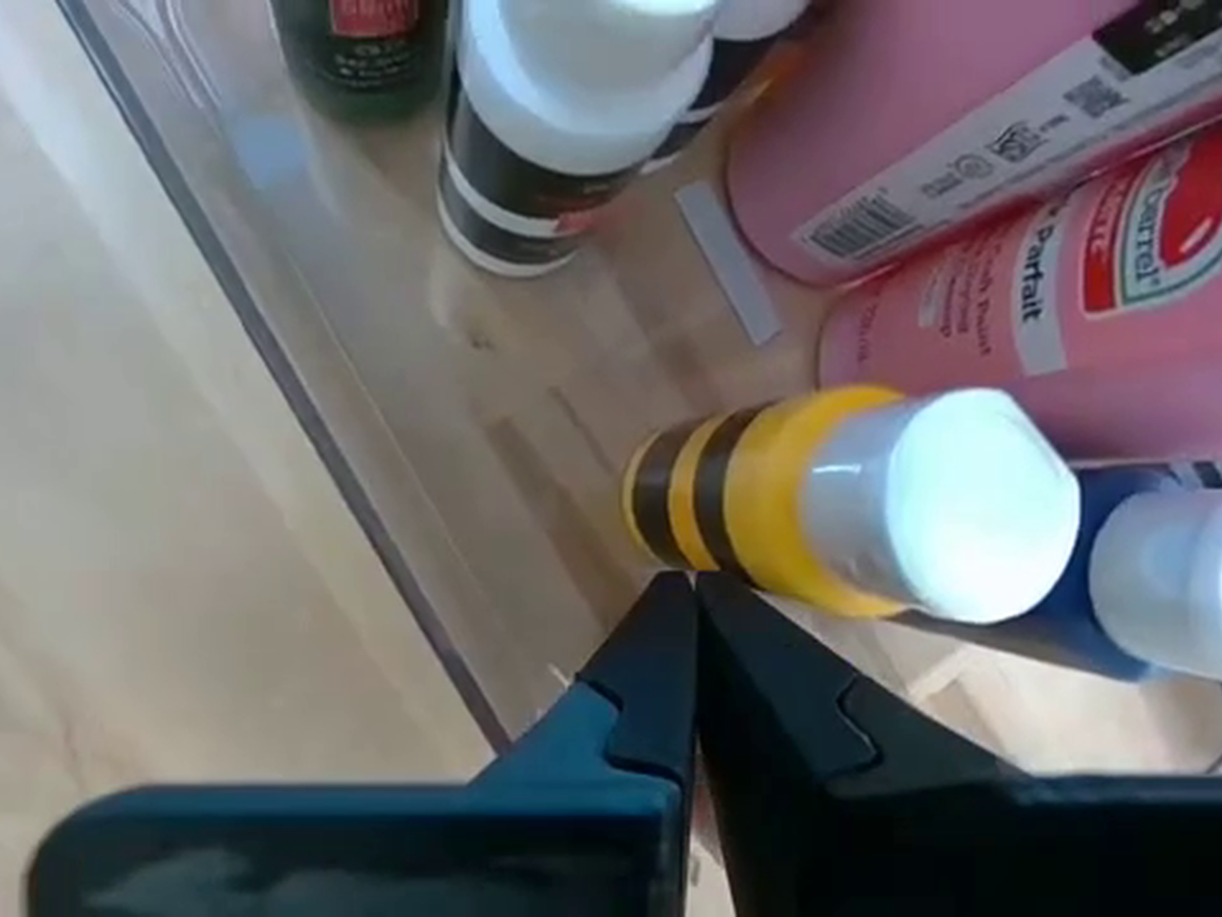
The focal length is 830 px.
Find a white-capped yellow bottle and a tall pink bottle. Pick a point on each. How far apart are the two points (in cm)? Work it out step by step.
White-capped yellow bottle: at (882, 500), depth ≈ 9.3 cm
Tall pink bottle: at (1187, 306), depth ≈ 10.4 cm
Gap across the image ≈ 4.9 cm
Depth gap = 10.4 - 9.3 = 1.1 cm
Distance = sqrt(gap across the image^2 + depth gap^2) = sqrt(4.9^2 + 1.1^2) = 5.0 cm
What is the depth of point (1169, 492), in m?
0.121
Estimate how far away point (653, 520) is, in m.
0.159
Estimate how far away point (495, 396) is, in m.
0.180
